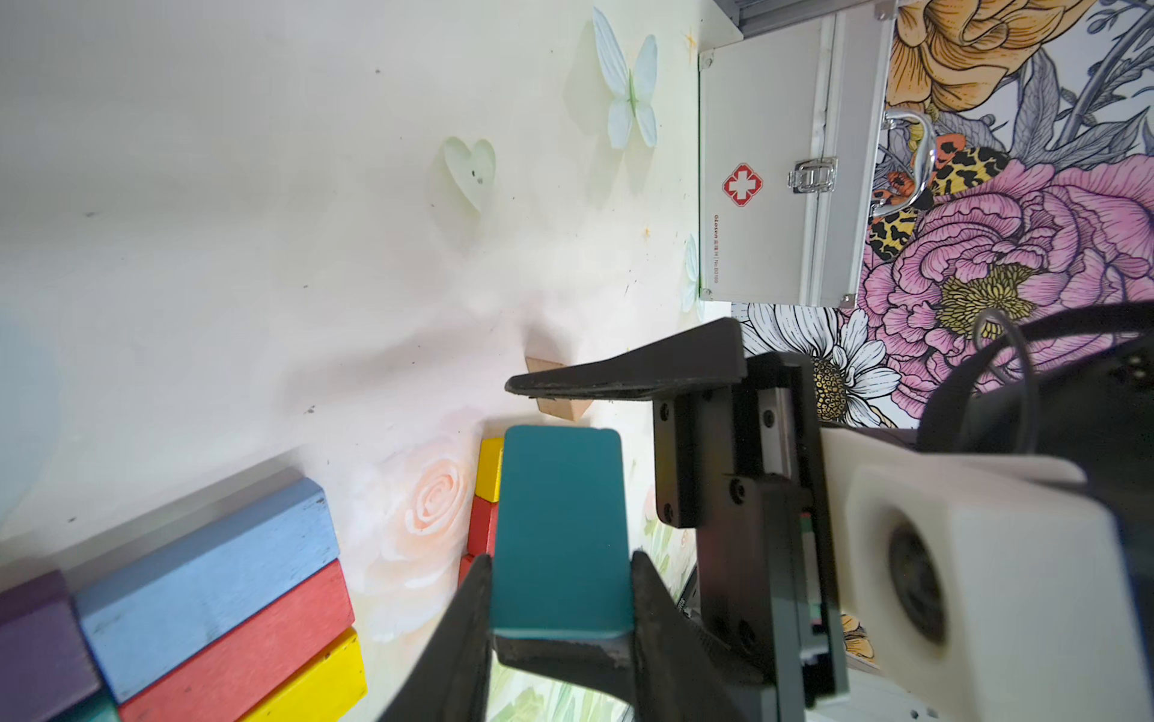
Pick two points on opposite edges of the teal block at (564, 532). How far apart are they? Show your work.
Actual span ≈ 3.1 cm
Edges: (497, 532), (627, 532)
Span in pixels = 627 − 497 = 130 px
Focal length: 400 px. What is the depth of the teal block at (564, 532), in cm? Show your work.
Depth = focal length × actual span / span in pixels = 400 × 3.1 / 130 = 9.5 cm
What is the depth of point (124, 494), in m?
0.117
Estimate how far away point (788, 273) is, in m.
0.446
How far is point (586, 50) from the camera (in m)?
0.273
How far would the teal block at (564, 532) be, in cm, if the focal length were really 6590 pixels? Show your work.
Depth = focal length × actual span / span in pixels = 6590 × 3.1 / 130 = 157.1 cm
